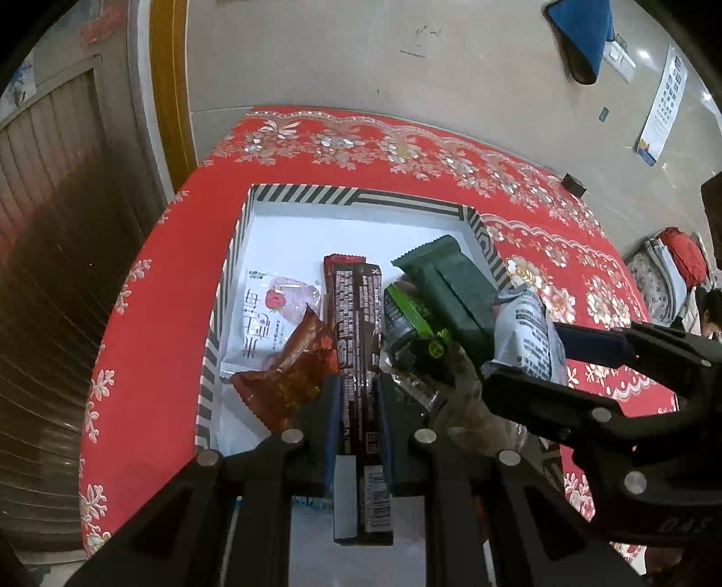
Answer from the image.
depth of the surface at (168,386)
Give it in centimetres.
15.2 cm
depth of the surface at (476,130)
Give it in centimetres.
50.5 cm
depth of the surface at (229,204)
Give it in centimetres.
25.1 cm
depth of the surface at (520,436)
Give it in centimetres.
14.5 cm
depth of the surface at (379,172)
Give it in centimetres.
32.7 cm
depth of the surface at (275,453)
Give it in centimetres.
7.0 cm
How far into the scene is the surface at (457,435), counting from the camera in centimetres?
13.6 cm
